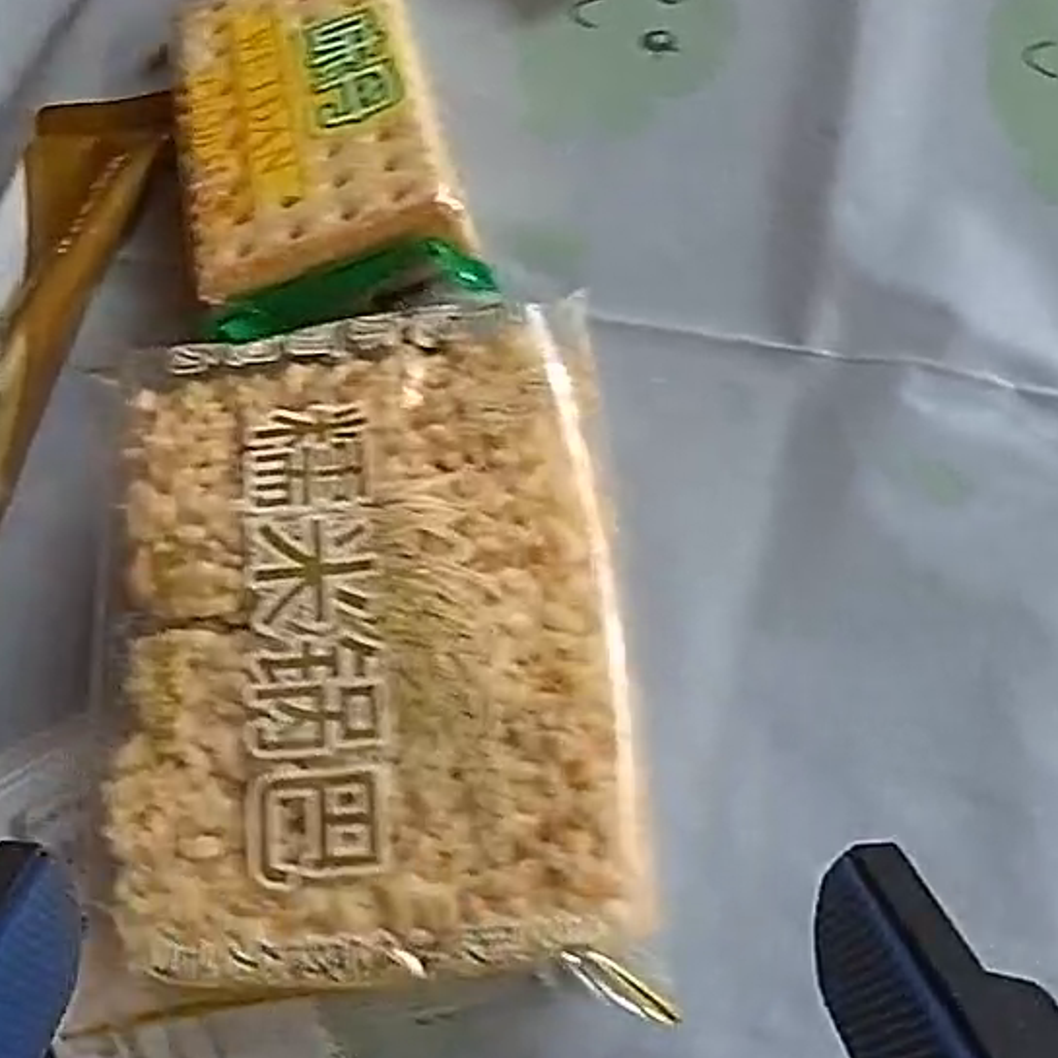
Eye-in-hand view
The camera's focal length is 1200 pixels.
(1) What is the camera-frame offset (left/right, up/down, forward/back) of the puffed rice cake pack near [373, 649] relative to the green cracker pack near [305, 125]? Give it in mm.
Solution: right by 16 millimeters / down by 91 millimeters / back by 51 millimeters
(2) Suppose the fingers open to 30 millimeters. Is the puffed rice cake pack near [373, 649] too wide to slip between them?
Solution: yes
